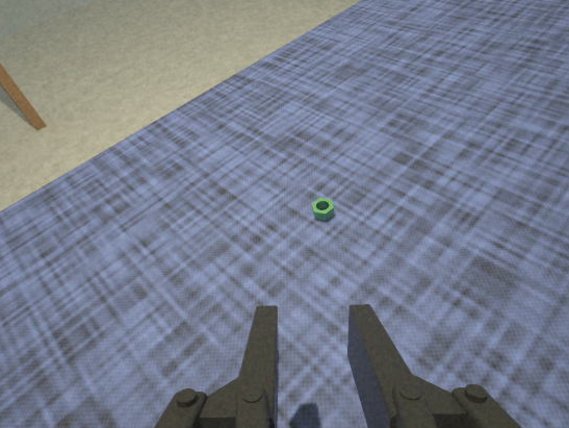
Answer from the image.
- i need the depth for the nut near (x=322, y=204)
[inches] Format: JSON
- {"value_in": 9.4}
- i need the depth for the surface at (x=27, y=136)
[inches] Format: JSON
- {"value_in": 82.6}
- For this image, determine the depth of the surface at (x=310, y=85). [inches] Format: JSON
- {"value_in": 13.7}
